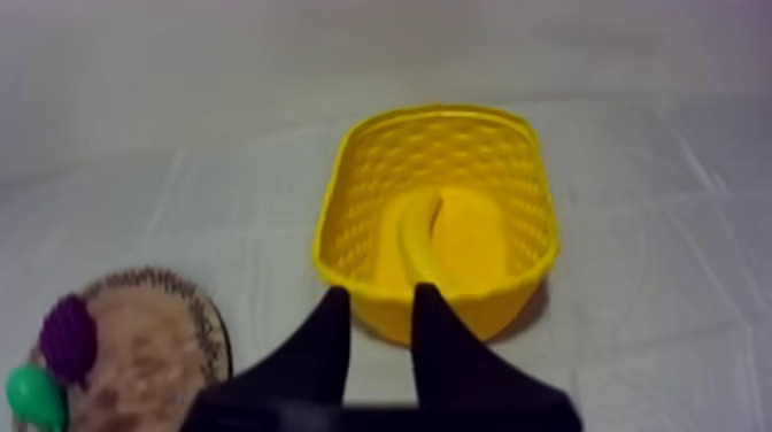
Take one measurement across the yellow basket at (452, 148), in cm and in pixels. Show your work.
True span ≈ 18.1 cm
Edges: (317, 230), (554, 216)
Span in pixels = √((554 − 317)² + (230 − 216)²) = 237 px
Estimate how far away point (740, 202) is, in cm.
42.8
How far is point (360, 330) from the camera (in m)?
0.394
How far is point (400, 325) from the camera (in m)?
0.331
